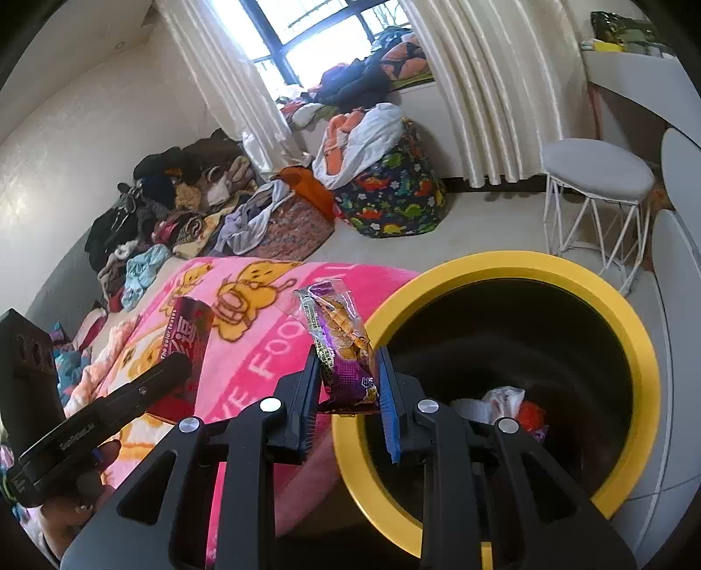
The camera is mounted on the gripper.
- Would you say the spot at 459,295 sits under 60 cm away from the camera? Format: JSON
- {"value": true}
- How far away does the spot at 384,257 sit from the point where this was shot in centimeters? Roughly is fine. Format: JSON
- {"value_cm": 123}
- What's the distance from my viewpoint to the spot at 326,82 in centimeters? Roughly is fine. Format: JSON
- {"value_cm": 132}
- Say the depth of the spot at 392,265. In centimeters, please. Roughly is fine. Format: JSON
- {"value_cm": 117}
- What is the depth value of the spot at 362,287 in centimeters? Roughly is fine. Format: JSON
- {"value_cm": 35}
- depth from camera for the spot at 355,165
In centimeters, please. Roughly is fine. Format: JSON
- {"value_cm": 101}
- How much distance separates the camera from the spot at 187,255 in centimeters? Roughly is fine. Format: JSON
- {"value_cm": 143}
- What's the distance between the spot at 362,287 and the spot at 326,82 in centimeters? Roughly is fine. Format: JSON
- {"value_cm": 162}
